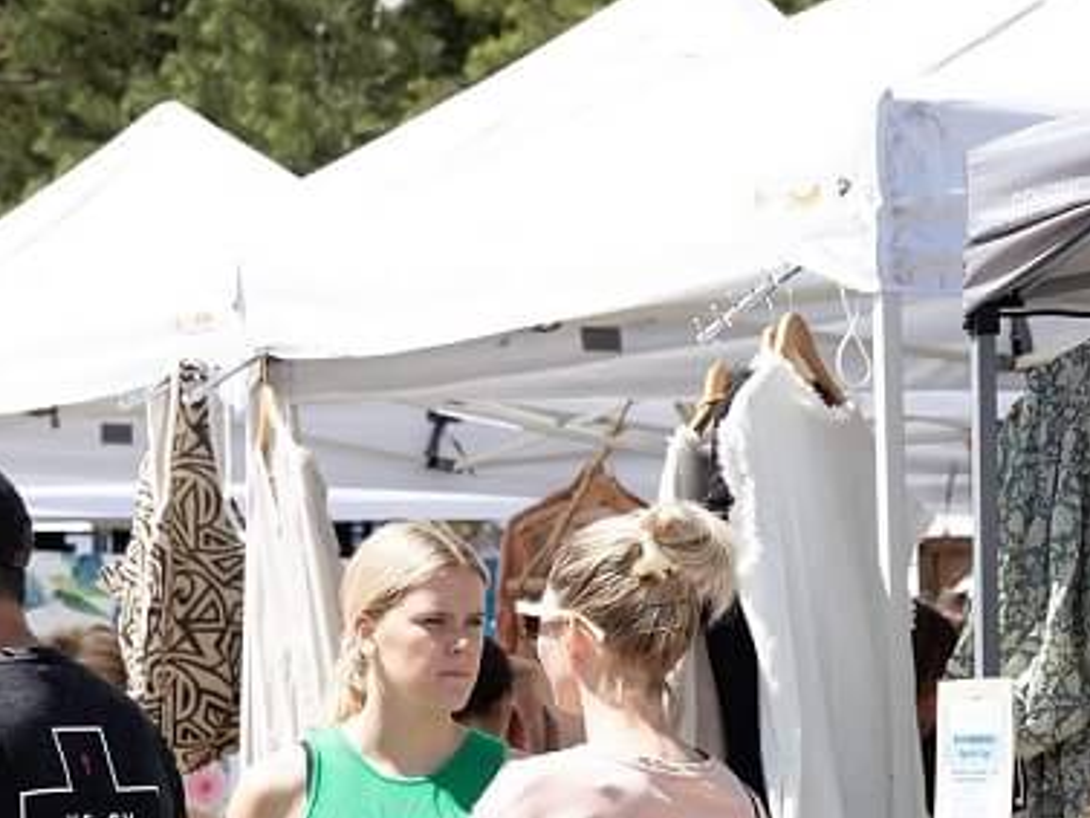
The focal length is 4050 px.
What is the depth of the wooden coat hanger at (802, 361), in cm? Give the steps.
Opposite edges: (767, 327), (845, 404)
True span ~ 19.6 cm
Apparent span = sqrt((845 - 767)**2 + (404 - 327)**2) = 110 px
Distance from the camera = focal length * true span / apparent span = 4050 * 19.6 / 110 = 721.6 cm
